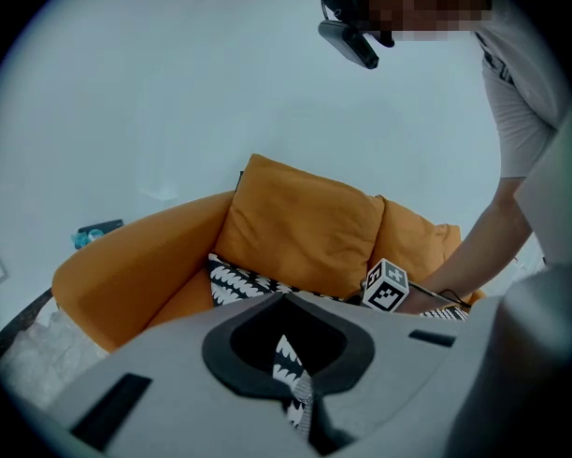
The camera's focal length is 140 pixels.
Query: Which is the more faraway one, point (211, 142) or point (171, 300)?
Result: point (211, 142)
Query: Report the point-to-point distance between point (235, 183) and point (265, 140). I need it in centimeters. Number only.
Result: 26.2
Query: whats closer to the camera point (265, 140) or point (235, 183)
Result: point (265, 140)
Query: Q: distance between point (396, 167) and point (208, 286) (centimeters)? Number only.
Result: 89.8
Query: Which is nearer in depth, point (396, 167) or point (208, 286)?
Result: point (208, 286)
